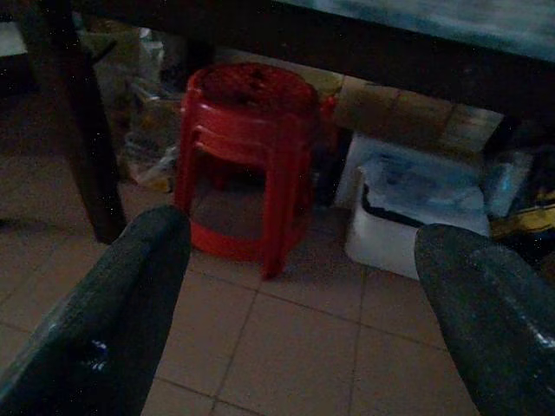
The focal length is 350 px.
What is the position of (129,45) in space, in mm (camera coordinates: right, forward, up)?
(-430, 1004, 461)

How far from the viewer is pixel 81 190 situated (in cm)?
84.6

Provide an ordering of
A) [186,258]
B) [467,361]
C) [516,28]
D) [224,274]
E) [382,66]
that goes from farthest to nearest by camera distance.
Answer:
1. [224,274]
2. [382,66]
3. [516,28]
4. [186,258]
5. [467,361]

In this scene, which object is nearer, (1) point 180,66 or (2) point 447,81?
(2) point 447,81

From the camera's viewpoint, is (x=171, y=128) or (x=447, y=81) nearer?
(x=447, y=81)

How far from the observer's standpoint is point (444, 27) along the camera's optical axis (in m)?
0.375

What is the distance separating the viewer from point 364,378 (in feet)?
2.664

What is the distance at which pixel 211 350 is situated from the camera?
0.817m

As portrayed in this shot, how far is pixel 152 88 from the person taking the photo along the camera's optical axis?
0.938m

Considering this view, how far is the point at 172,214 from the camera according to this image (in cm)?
9.1

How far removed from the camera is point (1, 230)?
3.208 ft

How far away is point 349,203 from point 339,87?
0.378 meters

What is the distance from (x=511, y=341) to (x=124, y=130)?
1220 mm

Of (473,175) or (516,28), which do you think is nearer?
(516,28)

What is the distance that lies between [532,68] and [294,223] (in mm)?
643

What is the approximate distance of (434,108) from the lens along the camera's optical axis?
93.6cm

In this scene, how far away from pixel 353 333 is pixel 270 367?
8.99 inches

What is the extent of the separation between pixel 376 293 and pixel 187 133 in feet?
2.135

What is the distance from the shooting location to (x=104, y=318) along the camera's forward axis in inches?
2.32

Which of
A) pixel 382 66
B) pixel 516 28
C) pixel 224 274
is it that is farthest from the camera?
pixel 224 274

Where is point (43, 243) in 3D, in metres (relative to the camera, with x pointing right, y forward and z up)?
(-0.649, 0.964, -0.103)

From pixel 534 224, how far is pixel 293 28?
0.801m

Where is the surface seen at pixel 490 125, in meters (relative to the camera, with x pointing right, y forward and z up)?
(0.575, 0.955, 0.222)
